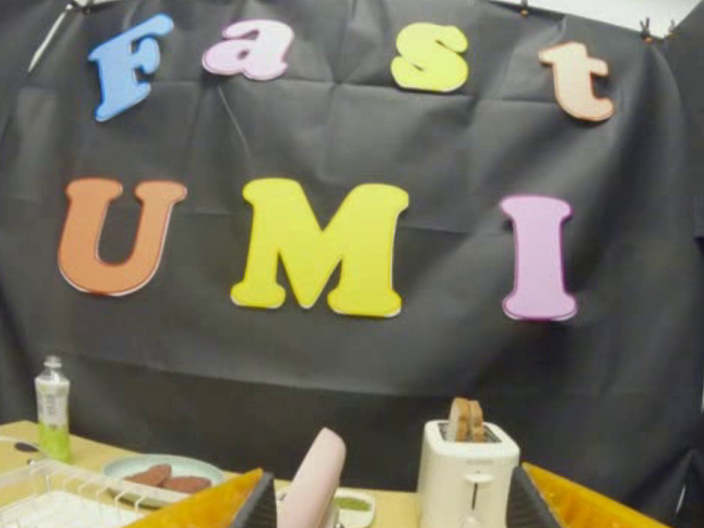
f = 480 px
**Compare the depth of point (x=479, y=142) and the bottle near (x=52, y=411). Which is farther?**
That's point (x=479, y=142).

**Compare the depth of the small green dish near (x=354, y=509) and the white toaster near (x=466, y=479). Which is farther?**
That's the small green dish.

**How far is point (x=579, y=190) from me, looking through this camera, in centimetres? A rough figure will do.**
Around 96 centimetres.

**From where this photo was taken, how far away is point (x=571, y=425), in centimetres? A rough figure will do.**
Approximately 85 centimetres.

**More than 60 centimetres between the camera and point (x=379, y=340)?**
yes

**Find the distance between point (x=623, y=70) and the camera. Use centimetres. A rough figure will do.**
104 centimetres.

